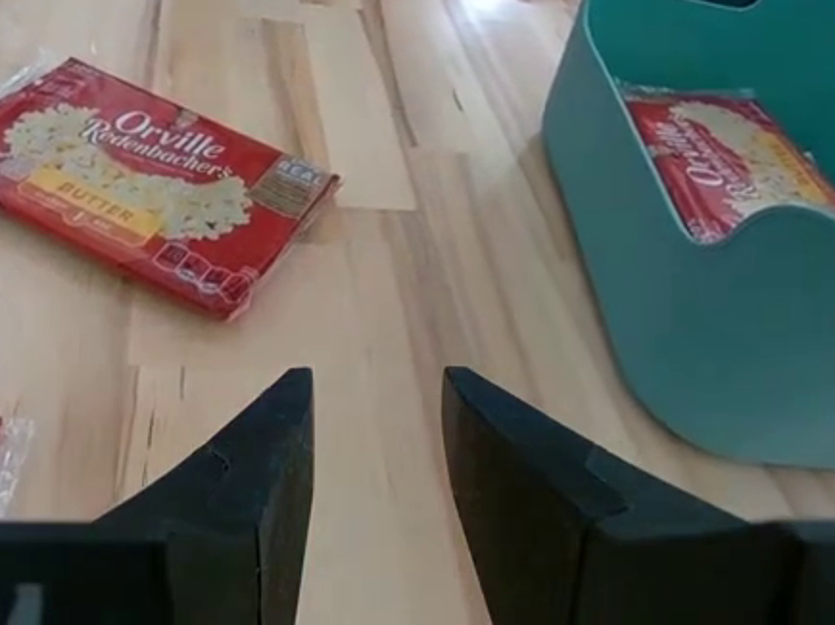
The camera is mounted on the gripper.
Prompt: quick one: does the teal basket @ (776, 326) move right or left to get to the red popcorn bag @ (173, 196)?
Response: left

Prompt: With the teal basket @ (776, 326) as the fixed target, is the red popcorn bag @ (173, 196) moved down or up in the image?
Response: down

